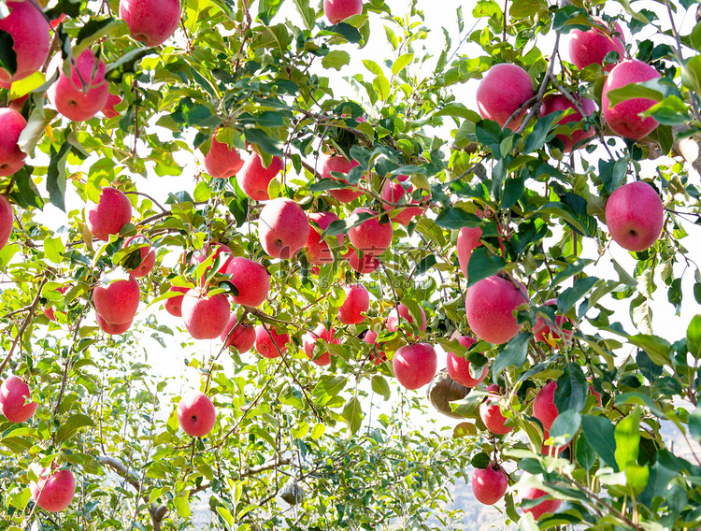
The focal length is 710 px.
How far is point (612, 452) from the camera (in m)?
0.56
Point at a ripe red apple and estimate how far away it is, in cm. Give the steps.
Location: (630, 107)
Opposite edges: (628, 59), (629, 137)
Span in pixels = sqrt((629 - 628)**2 + (137 - 59)**2) = 78 px
Physical span ~ 8.3 cm
Distance from the camera = focal length * physical span / span in pixels = 710 * 8.3 / 78 = 75.6 cm
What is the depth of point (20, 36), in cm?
59.5
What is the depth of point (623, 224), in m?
0.76
